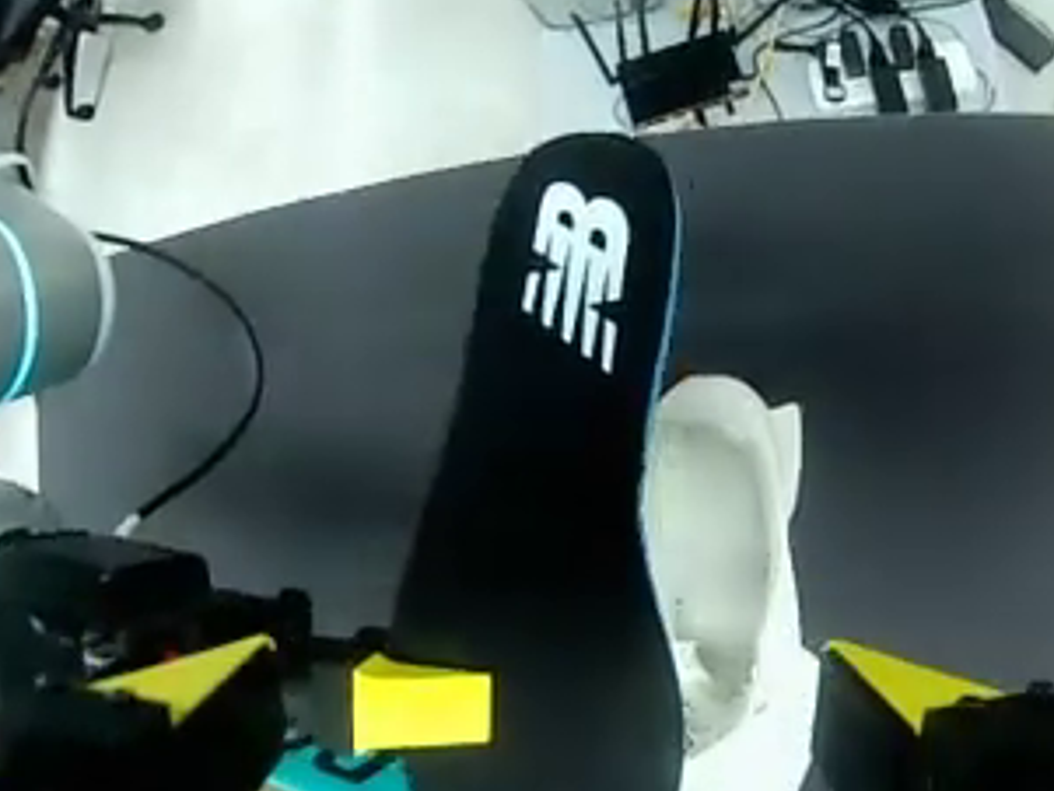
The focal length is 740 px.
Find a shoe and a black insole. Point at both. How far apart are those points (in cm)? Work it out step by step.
Shoe: at (726, 449), depth ≈ 37.1 cm
Black insole: at (527, 586), depth ≈ 20.3 cm
Gap in the image plane ≈ 10.4 cm
Depth gap = 37.1 - 20.3 = 16.8 cm
Distance = sqrt(gap in the image plane^2 + depth gap^2) = sqrt(10.4^2 + 16.8^2) = 19.8 cm
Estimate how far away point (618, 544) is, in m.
0.199
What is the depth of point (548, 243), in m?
0.222
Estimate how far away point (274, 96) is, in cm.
162.8
